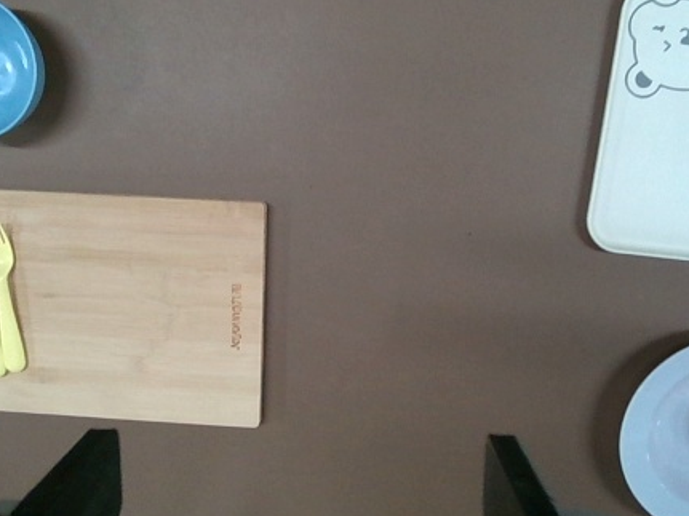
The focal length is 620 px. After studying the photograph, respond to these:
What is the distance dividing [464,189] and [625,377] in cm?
26.5

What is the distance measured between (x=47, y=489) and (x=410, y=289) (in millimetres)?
537

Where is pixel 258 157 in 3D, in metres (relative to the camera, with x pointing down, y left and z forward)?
(-0.102, 0.087, 0.621)

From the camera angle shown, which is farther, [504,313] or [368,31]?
[504,313]

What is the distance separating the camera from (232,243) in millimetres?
625

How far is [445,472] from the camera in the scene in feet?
2.221

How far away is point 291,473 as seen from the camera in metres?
0.680

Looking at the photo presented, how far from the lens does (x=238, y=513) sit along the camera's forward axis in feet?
2.264

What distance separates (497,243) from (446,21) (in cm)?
22.6

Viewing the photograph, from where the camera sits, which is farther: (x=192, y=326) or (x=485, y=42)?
(x=192, y=326)

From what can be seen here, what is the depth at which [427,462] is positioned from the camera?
67.5 cm

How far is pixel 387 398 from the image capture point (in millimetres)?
663

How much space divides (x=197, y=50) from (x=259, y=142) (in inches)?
4.30

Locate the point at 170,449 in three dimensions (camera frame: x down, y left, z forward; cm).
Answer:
(20.8, 18.9, 67.8)

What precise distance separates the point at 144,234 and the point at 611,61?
19.44 inches

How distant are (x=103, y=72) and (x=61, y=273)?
0.686 feet

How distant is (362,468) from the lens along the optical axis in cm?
67.8

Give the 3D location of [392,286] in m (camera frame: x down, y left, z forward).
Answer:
(0.029, -0.049, 0.642)

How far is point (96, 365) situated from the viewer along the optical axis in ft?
2.140

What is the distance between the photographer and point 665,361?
635 mm
